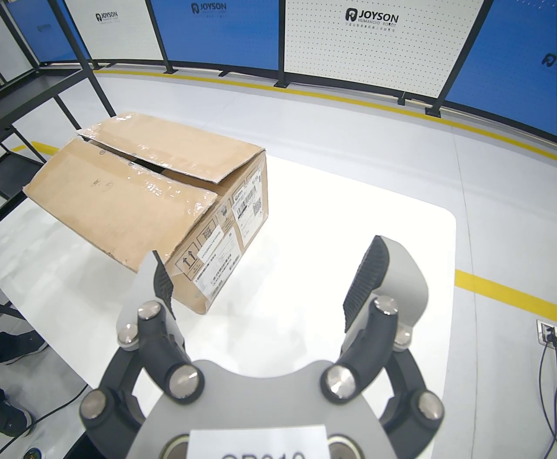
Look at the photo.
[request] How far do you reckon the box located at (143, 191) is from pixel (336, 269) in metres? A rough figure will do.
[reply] Looks like 0.32 m.
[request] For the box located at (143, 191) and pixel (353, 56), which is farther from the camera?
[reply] Pixel (353, 56) is more distant.
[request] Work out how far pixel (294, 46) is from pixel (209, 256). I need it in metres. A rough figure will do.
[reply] Around 2.46 m.
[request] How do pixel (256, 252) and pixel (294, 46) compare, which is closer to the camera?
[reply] Pixel (256, 252), by the look of it.
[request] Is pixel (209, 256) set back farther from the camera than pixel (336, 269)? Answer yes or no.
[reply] No
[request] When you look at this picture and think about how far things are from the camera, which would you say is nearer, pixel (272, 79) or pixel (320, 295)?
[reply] Pretty sure it's pixel (320, 295).
